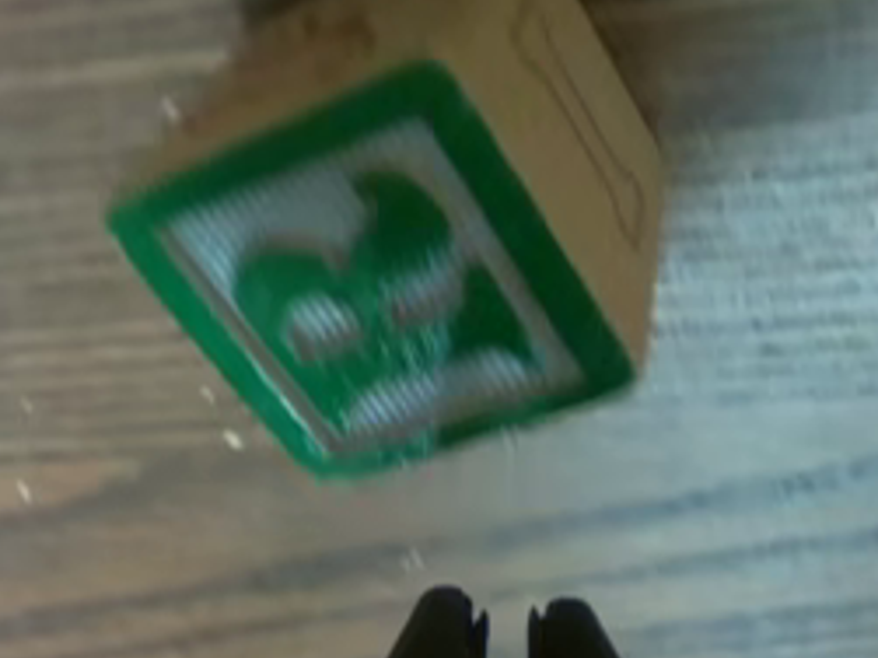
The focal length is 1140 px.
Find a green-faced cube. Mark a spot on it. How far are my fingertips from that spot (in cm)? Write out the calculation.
Where the fingertips would meet: pixel (533, 654), depth ≈ 9.5 cm
Green-faced cube: pixel (386, 225), depth ≈ 7.7 cm
Forward = object depth - fingertip depth = 7.7 - 9.5 = -1.8 cm
Right of the fingertips ≈ -1.0 cm
Down from the fingertips ≈ -3.6 cm
Straight-line distance = √(forward² + right² + down²) = √((-1.8)² + (-1.0)² + (-3.6)²) = 4.1 cm
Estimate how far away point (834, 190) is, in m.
0.105
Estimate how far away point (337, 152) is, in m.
0.075
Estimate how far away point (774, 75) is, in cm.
9.9
